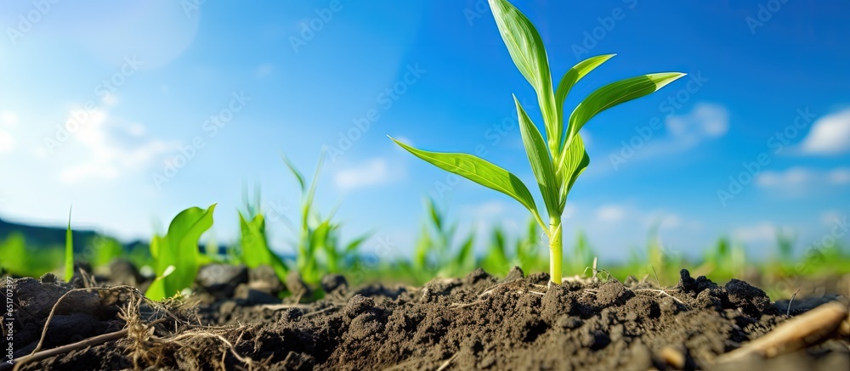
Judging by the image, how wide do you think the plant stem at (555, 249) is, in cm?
0.6

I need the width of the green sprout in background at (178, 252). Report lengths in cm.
3.3

